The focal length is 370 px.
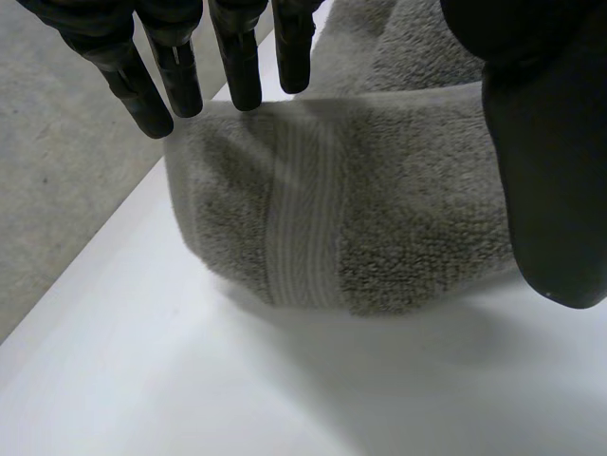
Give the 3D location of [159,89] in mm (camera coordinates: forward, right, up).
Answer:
(611, -239, 233)

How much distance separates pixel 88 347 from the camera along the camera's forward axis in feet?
1.328

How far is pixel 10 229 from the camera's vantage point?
1.692 ft

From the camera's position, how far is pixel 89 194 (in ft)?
1.866

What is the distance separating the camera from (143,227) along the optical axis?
0.500m

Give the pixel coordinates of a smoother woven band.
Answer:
[299, 227]

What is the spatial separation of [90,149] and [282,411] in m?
0.511

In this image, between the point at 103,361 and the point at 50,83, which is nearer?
the point at 103,361

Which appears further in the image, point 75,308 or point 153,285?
point 75,308

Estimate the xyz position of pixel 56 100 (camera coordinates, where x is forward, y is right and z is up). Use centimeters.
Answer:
(52.6, -35.4, 18.7)

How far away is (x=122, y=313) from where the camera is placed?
0.403m

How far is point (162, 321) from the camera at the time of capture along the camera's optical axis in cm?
35.3

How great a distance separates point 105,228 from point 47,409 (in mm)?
272

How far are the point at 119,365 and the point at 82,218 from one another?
0.308m

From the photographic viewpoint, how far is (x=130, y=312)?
1.298 feet

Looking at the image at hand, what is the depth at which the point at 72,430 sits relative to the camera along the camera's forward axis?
338 millimetres

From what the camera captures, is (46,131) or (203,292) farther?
(46,131)

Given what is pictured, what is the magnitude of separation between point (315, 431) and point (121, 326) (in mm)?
265
